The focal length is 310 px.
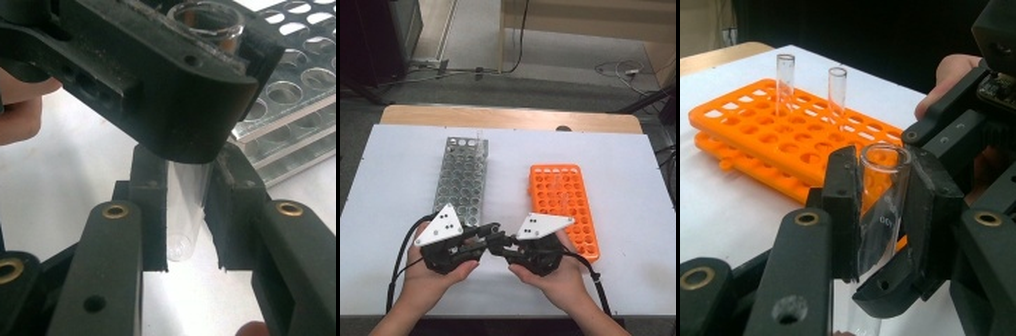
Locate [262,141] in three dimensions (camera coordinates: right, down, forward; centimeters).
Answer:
(5.7, -1.6, 18.5)

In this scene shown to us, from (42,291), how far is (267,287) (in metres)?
0.051

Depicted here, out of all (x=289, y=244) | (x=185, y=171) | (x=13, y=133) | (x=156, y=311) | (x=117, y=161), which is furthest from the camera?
(x=117, y=161)

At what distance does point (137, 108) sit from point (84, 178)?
0.617 ft

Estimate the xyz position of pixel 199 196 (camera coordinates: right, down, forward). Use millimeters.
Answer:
(10, 9, 94)

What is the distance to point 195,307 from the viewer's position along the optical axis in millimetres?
173

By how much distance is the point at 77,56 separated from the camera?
62mm

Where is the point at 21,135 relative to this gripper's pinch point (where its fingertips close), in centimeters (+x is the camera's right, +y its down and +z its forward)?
(-7.8, -2.3, 3.4)

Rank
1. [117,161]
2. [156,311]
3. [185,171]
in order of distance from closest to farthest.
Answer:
[185,171] < [156,311] < [117,161]

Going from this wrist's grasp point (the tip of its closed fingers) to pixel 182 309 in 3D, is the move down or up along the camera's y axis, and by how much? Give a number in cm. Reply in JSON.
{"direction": "down", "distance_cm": 7.4}

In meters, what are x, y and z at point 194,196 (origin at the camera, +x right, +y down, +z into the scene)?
(0.008, 0.009, 0.093)

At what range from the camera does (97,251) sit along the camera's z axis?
6.0cm

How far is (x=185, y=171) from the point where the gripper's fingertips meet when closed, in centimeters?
2.6

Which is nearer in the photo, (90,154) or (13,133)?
(13,133)

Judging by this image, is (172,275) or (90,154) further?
(90,154)

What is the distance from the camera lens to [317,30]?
0.201m

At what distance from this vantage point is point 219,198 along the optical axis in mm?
86

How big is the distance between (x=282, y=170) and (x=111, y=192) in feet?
0.401

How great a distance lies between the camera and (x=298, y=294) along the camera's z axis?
56mm

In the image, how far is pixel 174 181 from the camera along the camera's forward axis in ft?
0.292

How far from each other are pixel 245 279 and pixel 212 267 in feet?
0.067

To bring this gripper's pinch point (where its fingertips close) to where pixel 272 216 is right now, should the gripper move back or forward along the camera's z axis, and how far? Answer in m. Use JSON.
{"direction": "back", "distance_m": 0.040}

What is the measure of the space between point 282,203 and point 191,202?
28 millimetres

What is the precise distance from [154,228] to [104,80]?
40mm

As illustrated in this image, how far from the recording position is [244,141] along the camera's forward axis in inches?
6.13

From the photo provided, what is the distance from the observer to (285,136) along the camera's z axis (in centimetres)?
18.7

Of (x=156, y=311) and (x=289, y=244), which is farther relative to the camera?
(x=156, y=311)
